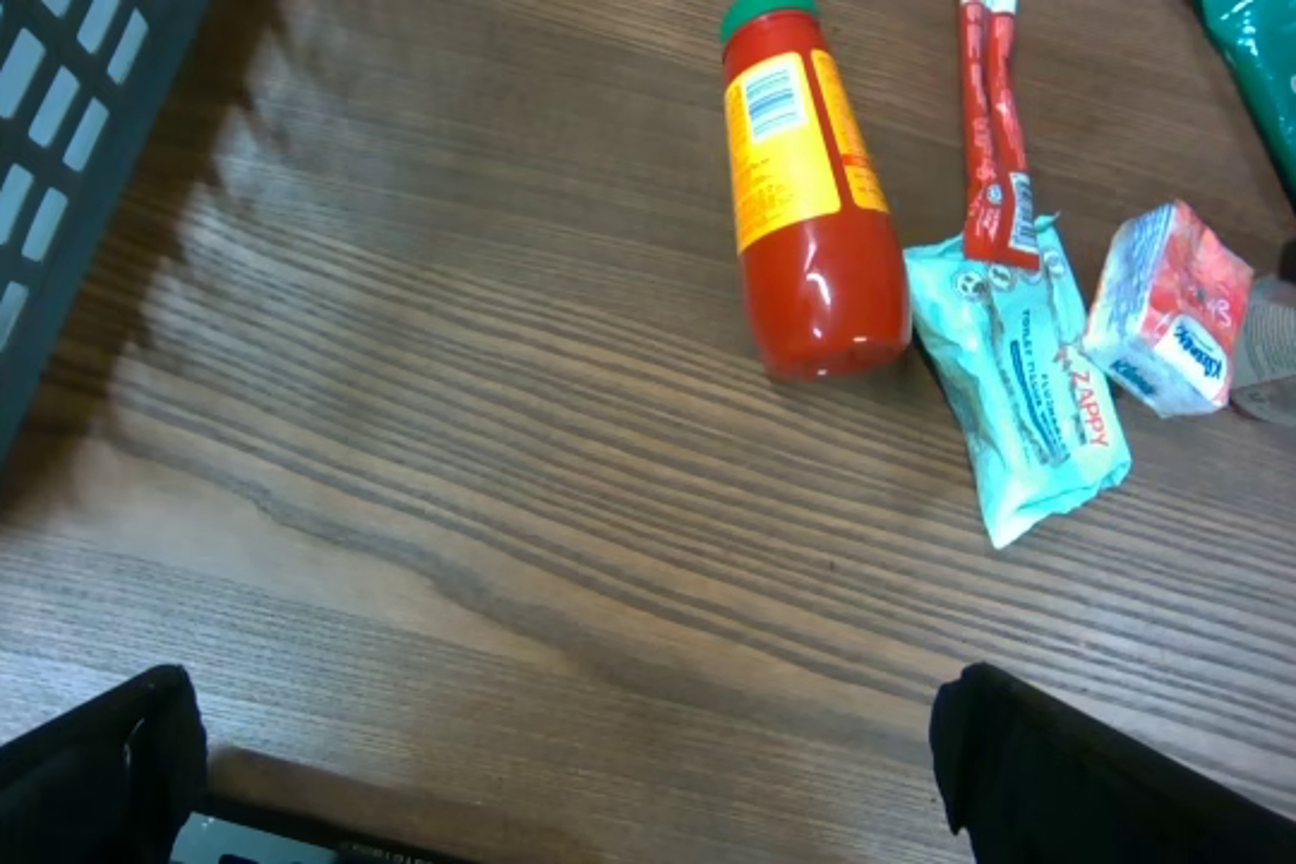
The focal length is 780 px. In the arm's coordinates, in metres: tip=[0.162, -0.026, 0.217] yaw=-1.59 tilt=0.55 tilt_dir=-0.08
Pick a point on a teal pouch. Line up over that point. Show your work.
Teal pouch: at (997, 313)
Going straight down, the gripper lands at: (555, 564)
Offset right in the image: about 0.176 m
Offset up in the image: about 0.103 m
Image right, in the arm's axes = (cos(yaw), sin(yaw)) = (cos(-1.59), sin(-1.59)) = (-0.019, -1.000)
Image up, in the arm's axes = (-sin(yaw), cos(yaw)) = (1.000, -0.019)
Move = offset right * image right + offset up * image up = 0.176 * (-0.019, -1.000) + 0.103 * (1.000, -0.019) = (0.100, -0.178) m
Goal = tip + move = (0.162, -0.026) + (0.100, -0.178) = (0.262, -0.204) m
Length of the move = sqrt(0.100^2 + (-0.178)^2) = 0.204 m
Lined up already (within 0.02 m)? 0.204 >= 0.02, so no
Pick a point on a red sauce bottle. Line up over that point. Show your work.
Red sauce bottle: at (826, 286)
Going straight down, the gripper lands at: (555, 564)
Offset right in the image: about 0.097 m
Offset up in the image: about 0.105 m
Image right, in the arm's axes = (cos(yaw), sin(yaw)) = (cos(-1.59), sin(-1.59)) = (-0.019, -1.000)
Image up, in the arm's axes = (-sin(yaw), cos(yaw)) = (1.000, -0.019)
Move = offset right * image right + offset up * image up = 0.097 * (-0.019, -1.000) + 0.105 * (1.000, -0.019) = (0.103, -0.099) m
Goal = tip + move = (0.162, -0.026) + (0.103, -0.099) = (0.265, -0.125) m
Length of the move = sqrt(0.103^2 + (-0.099)^2) = 0.143 m
Lined up already (within 0.02 m)? 0.143 >= 0.02, so no
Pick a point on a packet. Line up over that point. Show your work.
Packet: at (1172, 296)
Going straight down, the gripper lands at: (555, 564)
Offset right in the image: about 0.240 m
Offset up in the image: about 0.109 m
Image right, in the arm's axes = (cos(yaw), sin(yaw)) = (cos(-1.59), sin(-1.59)) = (-0.019, -1.000)
Image up, in the arm's axes = (-sin(yaw), cos(yaw)) = (1.000, -0.019)
Move = offset right * image right + offset up * image up = 0.240 * (-0.019, -1.000) + 0.109 * (1.000, -0.019) = (0.104, -0.242) m
Goal = tip + move = (0.162, -0.026) + (0.104, -0.242) = (0.266, -0.268) m
Length of the move = sqrt(0.104^2 + (-0.242)^2) = 0.263 m
Lined up already (within 0.02 m)? 0.263 >= 0.02, so no
